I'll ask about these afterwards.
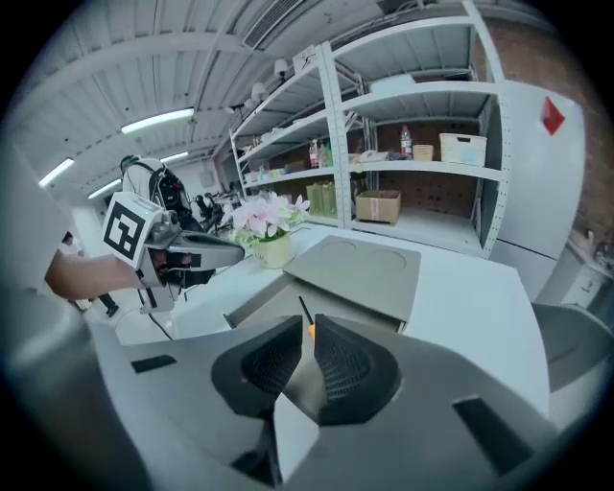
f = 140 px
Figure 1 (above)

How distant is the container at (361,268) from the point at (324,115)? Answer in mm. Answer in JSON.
{"estimate_mm": 1110}
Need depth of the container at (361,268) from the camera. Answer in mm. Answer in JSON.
{"estimate_mm": 259}
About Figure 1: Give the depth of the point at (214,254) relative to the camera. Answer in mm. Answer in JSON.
{"estimate_mm": 178}
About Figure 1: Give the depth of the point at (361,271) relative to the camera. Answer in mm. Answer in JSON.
{"estimate_mm": 252}
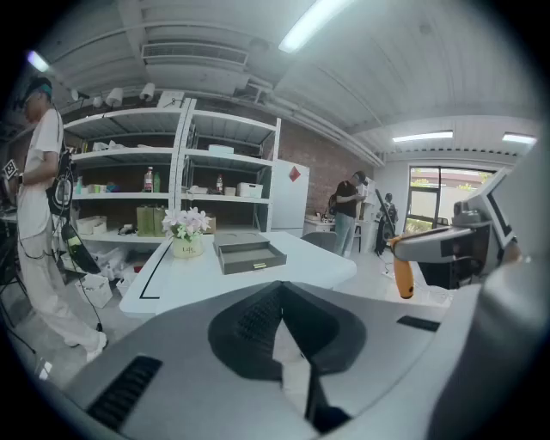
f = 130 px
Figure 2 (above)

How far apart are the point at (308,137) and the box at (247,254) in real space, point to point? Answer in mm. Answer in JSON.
{"estimate_mm": 2631}
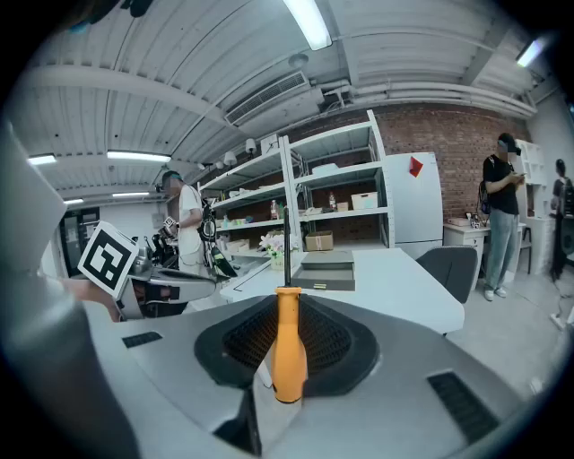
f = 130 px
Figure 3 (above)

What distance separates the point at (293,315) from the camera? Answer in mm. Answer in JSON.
{"estimate_mm": 104}
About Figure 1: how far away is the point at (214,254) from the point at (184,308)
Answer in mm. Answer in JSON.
{"estimate_mm": 256}
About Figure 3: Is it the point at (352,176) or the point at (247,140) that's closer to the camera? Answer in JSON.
{"estimate": "point at (352,176)"}
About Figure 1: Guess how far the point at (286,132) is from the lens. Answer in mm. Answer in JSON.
{"estimate_mm": 1112}
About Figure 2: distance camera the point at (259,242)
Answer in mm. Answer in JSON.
{"estimate_mm": 583}
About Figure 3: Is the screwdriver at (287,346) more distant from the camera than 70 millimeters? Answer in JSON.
{"estimate": true}
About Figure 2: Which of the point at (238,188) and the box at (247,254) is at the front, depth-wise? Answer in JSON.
{"estimate": "box at (247,254)"}
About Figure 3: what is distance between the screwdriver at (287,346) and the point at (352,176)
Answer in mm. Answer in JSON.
{"estimate_mm": 1691}
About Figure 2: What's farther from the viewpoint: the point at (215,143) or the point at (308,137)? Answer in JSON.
{"estimate": "point at (308,137)"}
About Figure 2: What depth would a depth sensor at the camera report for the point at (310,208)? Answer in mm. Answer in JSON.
{"estimate_mm": 2586}
